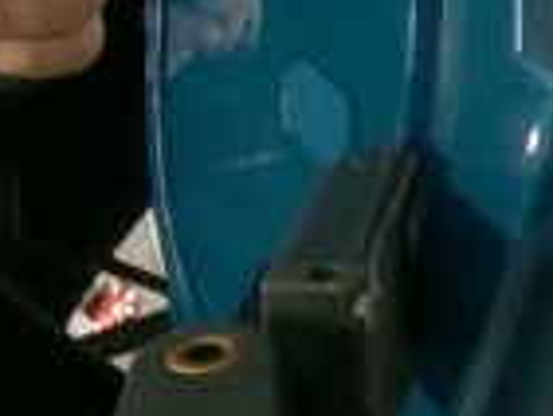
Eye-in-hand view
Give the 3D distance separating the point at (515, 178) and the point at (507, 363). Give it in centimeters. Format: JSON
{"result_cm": 2.1}
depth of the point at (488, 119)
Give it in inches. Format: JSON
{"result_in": 3.5}
